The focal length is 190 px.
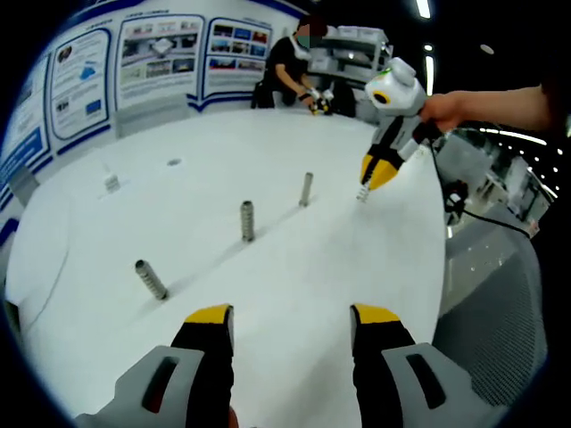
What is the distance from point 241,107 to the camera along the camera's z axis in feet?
7.222

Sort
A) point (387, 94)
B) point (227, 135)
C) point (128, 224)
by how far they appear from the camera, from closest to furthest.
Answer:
point (387, 94), point (128, 224), point (227, 135)

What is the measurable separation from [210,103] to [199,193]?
2.180m

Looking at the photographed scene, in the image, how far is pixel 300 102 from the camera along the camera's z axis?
4.815ft

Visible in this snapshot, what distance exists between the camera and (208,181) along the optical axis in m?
0.341

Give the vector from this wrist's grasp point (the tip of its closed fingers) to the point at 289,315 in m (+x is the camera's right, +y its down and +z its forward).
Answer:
(-0.003, 0.039, 0.057)

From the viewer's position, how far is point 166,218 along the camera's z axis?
250mm

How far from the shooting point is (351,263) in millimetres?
234

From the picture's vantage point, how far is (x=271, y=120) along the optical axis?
2.763 feet

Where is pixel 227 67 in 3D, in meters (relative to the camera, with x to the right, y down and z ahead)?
(-0.742, -1.824, 1.654)

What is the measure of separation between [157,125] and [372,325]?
43.09 inches

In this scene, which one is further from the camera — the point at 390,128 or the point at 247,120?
the point at 247,120

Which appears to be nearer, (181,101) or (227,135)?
(227,135)

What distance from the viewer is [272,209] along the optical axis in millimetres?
299

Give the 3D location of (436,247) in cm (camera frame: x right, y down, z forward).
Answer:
(28.5, 5.6, 27.9)

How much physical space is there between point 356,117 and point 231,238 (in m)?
2.390

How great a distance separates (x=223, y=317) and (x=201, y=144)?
1.827ft

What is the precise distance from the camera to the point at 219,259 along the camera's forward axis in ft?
0.697

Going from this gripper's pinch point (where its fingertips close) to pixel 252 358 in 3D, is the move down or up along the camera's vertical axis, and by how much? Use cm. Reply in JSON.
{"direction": "down", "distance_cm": 6.6}

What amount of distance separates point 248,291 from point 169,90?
2.194 metres

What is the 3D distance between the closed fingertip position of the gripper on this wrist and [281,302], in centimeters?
7.4

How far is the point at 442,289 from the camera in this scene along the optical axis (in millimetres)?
211

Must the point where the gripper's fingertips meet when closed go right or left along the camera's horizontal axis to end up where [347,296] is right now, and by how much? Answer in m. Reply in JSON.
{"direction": "right", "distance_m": 0.064}

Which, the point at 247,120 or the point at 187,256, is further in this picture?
the point at 247,120

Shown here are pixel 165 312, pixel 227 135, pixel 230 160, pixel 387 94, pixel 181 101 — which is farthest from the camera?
pixel 181 101

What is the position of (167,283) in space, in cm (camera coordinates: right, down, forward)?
(-13.6, 7.4, 17.2)

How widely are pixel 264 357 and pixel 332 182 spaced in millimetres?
356
